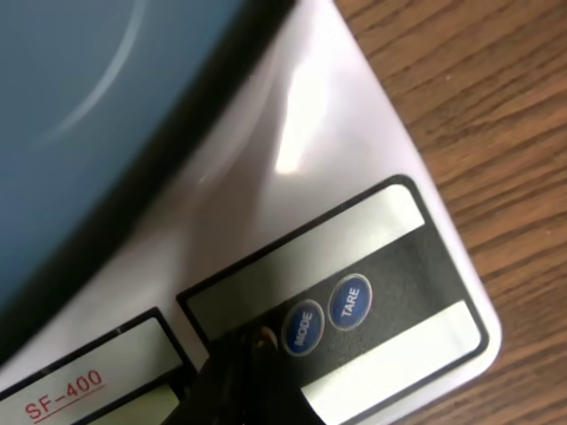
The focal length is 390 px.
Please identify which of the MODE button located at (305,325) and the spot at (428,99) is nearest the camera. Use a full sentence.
From the camera's viewpoint, the closer of the MODE button located at (305,325) and the spot at (428,99) is the MODE button located at (305,325).
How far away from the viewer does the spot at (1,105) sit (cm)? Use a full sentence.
The spot at (1,105) appears at a camera distance of 10.1 cm.
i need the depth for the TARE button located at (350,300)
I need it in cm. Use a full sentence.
Relative to the camera, the TARE button located at (350,300) sits at a depth of 10.4 cm.
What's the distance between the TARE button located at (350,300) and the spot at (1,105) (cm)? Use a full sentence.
The distance separating the TARE button located at (350,300) and the spot at (1,105) is roughly 11.1 cm.
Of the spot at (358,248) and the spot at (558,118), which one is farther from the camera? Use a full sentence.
Of the pair the spot at (558,118) and the spot at (358,248), the one farther out is the spot at (558,118).
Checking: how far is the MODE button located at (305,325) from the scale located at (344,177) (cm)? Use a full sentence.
The 3D distance between the MODE button located at (305,325) and the scale located at (344,177) comes to 4.0 cm.
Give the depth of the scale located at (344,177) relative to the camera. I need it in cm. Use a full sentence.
In this image, the depth of the scale located at (344,177) is roughly 10.1 cm.
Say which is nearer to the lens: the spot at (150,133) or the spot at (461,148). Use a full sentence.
Between the spot at (150,133) and the spot at (461,148), the one closer to the camera is the spot at (150,133).
